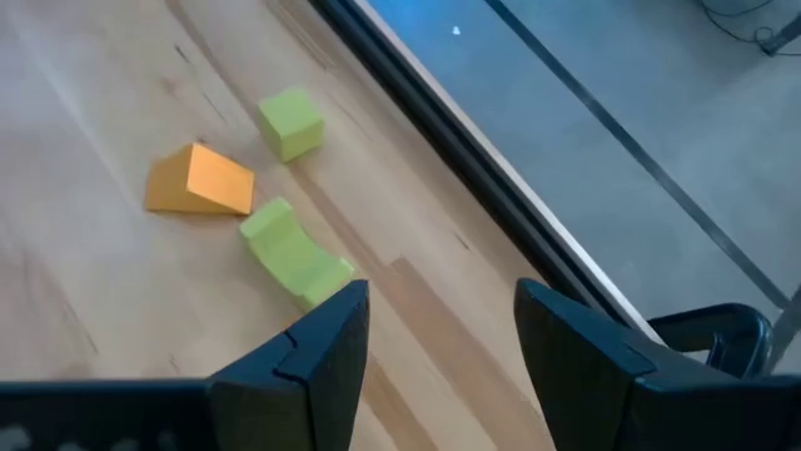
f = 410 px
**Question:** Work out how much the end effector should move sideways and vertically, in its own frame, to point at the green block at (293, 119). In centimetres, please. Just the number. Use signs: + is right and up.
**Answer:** [-8.1, 3.0]

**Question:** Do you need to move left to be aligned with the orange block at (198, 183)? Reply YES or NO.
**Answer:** YES

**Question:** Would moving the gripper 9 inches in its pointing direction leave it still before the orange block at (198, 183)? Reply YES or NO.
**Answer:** NO

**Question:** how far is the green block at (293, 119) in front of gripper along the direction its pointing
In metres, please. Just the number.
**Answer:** 0.157

